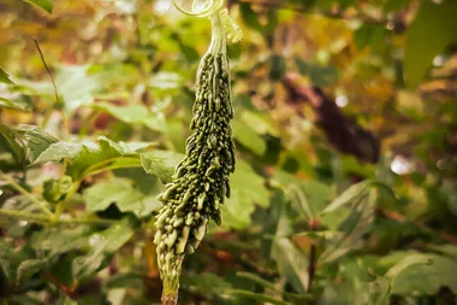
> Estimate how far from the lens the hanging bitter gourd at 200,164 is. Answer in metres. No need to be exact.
That's 0.17 m.
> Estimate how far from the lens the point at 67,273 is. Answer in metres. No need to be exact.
That's 0.26 m.
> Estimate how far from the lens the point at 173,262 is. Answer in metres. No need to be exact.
That's 0.16 m.
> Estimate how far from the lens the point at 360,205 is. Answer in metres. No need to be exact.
That's 0.28 m.
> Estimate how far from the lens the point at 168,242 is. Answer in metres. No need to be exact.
That's 0.16 m.
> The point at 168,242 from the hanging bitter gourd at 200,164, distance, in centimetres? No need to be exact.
I'd say 3 cm.
